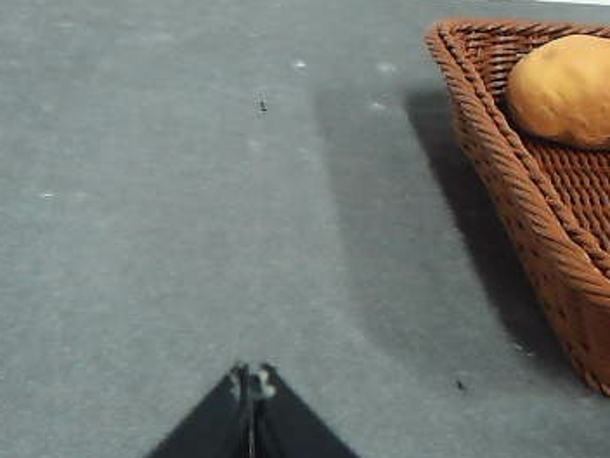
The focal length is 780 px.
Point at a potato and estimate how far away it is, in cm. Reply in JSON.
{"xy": [591, 92], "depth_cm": 42.9}
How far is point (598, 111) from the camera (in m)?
0.431
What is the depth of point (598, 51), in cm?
43.7
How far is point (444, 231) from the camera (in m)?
0.397
